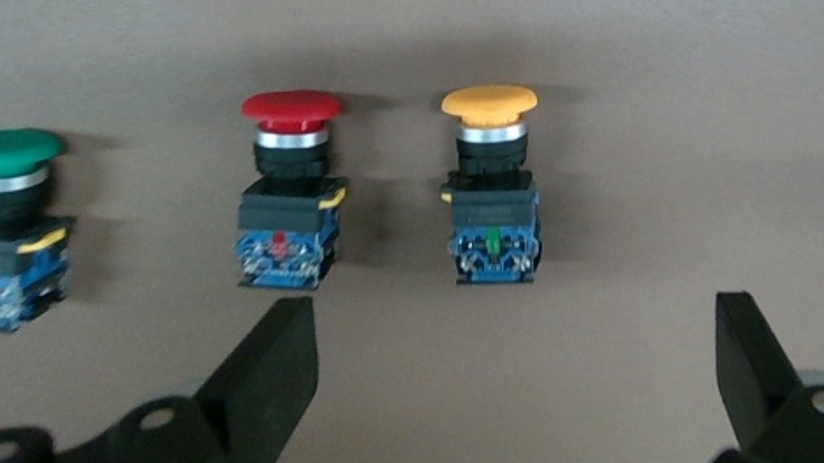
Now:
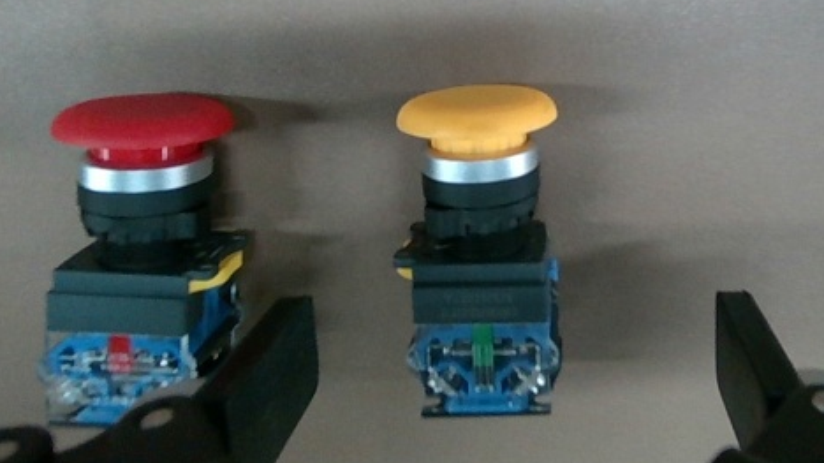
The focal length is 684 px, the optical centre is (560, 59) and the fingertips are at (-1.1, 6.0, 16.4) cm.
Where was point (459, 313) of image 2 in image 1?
[479, 220]
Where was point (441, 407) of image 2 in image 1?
[467, 278]
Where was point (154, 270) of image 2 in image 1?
[298, 194]
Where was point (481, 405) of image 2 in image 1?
[492, 277]
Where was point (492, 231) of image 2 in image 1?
[498, 171]
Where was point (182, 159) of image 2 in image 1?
[312, 129]
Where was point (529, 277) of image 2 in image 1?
[520, 199]
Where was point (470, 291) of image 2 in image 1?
[485, 207]
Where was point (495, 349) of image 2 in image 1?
[500, 242]
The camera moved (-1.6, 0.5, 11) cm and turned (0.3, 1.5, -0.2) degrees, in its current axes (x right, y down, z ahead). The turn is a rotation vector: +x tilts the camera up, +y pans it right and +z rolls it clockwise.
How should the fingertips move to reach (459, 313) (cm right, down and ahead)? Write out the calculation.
Match in image 1: (479, 220)
Lens distortion: small
Without the rotation = (479, 220) rotated by (-0.3, -1.5, 0.2) degrees = (460, 224)
Parallax in y = 224 - 313 = -89 px
Pixels from centre = 224 - 59 = 165 px
Depth = (focal length · move down - pixels from centre · move ahead) / parallax = (684 · 0.5 - 165 · 11) / (-89) = (342 - 1815) / (-89) = -1473 / (-89) = 16.6 cm
Right of the camera = (x - centre x) · depth / focal length = (459 - 560) · 16.6 / 684 = -2.5 cm
Down from the camera = (y - centre y) · depth / focal length = (313 - 59) · 16.6 / 684 = 6.2 cm
Offset = (right, down, depth) - fingertips = (-2.5, 6.2, 16.6) - (-1.1, 6.0, 16.4) = (-1.4, 0.2, 0.2) cm
Would the fingertips close on that exact spot? yes
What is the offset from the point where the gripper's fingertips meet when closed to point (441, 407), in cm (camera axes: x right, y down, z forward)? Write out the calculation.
Match in image 1: (467, 278)
Lens distortion: small
Without the rotation = (467, 278) rotated by (-0.3, -1.5, 0.2) degrees = (448, 282)
Parallax in y = 282 - 407 = -125 px
Pixels from centre = 282 - 59 = 223 px
Depth = (focal length · move down - pixels from centre · move ahead) / parallax = (684 · 0.5 - 223 · 11) / (-125) = (342 - 2453) / (-125) = -2111 / (-125) = 16.9 cm
Right of the camera = (x - centre x) · depth / focal length = (441 - 560) · 16.9 / 684 = -2.9 cm
Down from the camera = (y - centre y) · depth / focal length = (407 - 59) · 16.9 / 684 = 8.6 cm
Offset = (right, down, depth) - fingertips = (-2.9, 8.6, 16.9) - (-1.1, 6.0, 16.4) = (-1.8, 2.6, 0.5) cm
Would the fingertips close on that exact spot? no
